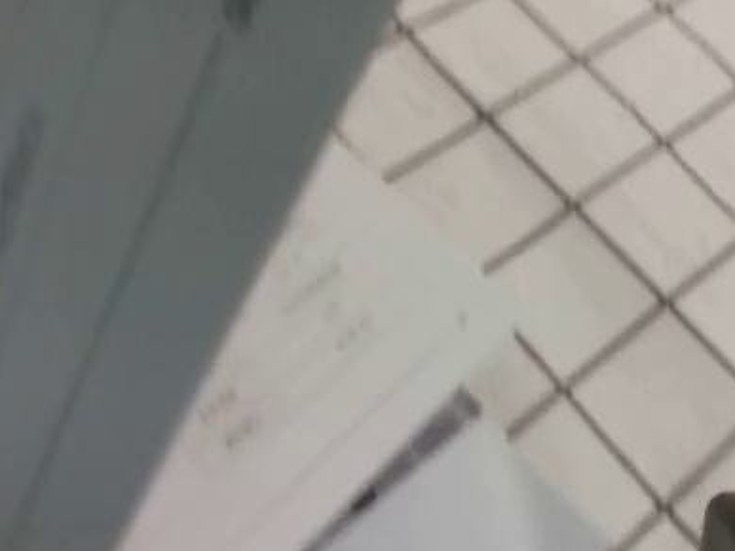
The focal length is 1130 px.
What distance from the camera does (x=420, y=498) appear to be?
301 millimetres

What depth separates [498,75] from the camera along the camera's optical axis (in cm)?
40.1

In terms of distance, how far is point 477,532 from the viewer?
300 mm

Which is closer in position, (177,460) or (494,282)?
(177,460)

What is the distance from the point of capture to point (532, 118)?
0.394 m

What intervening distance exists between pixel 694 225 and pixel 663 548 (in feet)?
0.382

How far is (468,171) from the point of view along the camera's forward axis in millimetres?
375

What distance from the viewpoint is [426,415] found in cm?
31.0

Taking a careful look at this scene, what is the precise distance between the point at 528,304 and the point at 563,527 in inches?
2.93

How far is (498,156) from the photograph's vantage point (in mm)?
381

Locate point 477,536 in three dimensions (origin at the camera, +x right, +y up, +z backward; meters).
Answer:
(0.029, -0.069, -0.299)

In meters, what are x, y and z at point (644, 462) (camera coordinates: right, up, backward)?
(0.081, -0.054, -0.333)

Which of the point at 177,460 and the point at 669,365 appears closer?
the point at 177,460

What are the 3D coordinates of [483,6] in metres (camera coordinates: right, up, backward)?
(0.042, 0.098, -0.417)

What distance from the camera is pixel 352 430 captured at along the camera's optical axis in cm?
29.9

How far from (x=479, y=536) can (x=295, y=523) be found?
53mm

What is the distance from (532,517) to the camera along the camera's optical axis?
0.306m

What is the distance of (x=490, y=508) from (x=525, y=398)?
4.2 centimetres

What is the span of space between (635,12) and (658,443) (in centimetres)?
17.8

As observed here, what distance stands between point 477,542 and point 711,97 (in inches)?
8.03
